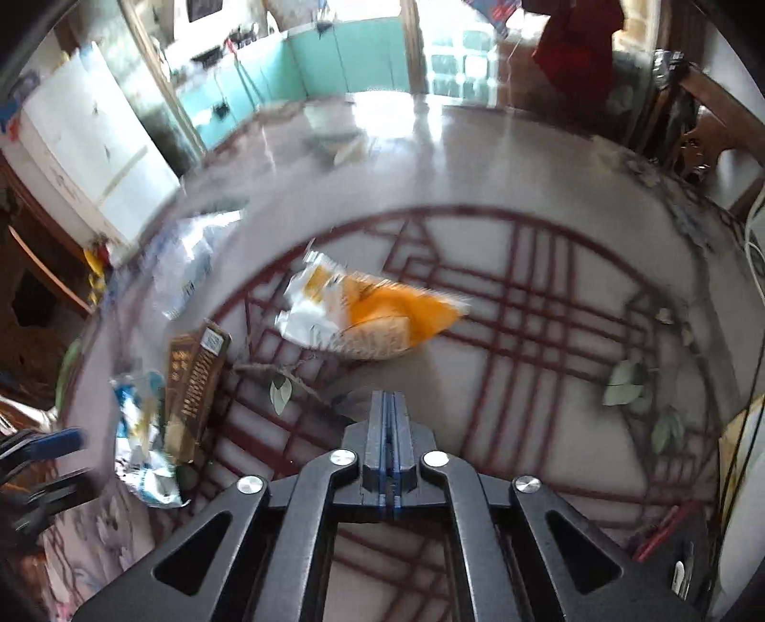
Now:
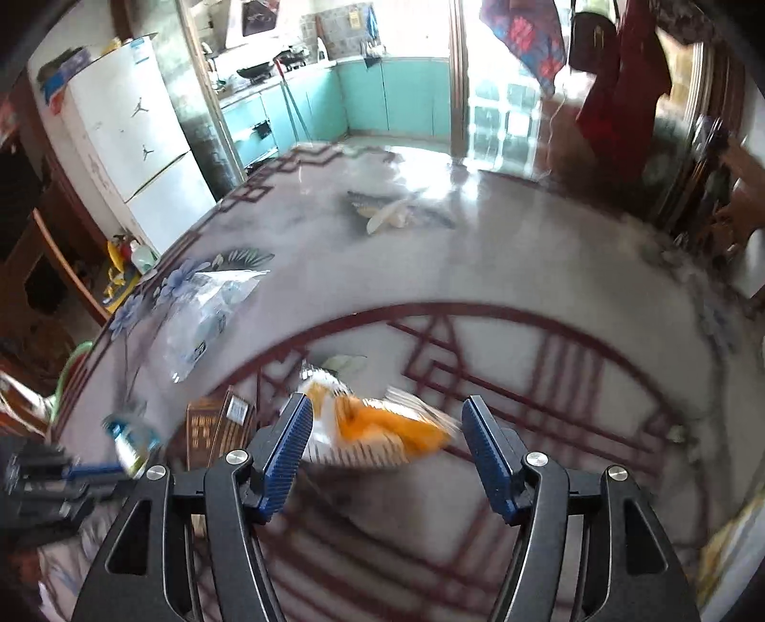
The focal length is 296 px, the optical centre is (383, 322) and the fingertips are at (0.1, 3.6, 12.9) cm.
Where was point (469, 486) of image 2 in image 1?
[467, 367]
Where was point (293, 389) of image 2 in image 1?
[280, 305]
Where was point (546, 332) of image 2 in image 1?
[517, 225]
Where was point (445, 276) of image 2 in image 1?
[415, 188]
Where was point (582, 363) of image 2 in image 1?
[556, 250]
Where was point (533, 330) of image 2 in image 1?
[504, 224]
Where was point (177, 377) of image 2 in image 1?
[171, 316]
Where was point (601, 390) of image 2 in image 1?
[579, 272]
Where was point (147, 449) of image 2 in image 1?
[153, 397]
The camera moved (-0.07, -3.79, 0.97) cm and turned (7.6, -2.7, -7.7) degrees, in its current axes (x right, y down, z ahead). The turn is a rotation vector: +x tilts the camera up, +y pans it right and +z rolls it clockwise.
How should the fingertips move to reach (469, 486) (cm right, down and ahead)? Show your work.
Match in image 1: (467, 367)
Lens distortion: too large to triangulate
Estimated depth ≈ 13.5 cm
Right of the camera ≈ 4.6 cm
Down from the camera ≈ 8.7 cm
From the fingertips = (right, down, depth) - fingertips = (4.6, 8.7, 13.5) - (0.1, 3.6, 12.9) = (4.5, 5.1, 0.6) cm
Between the fingers? no
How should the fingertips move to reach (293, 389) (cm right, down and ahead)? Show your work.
Match in image 1: (280, 305)
Lens distortion: too large to triangulate
Estimated depth ≈ 17.9 cm
Right of the camera ≈ -5.7 cm
Down from the camera ≈ 4.3 cm
From the fingertips = (right, down, depth) - fingertips = (-5.7, 4.3, 17.9) - (0.1, 3.6, 12.9) = (-5.8, 0.7, 5.0) cm
Between the fingers? no
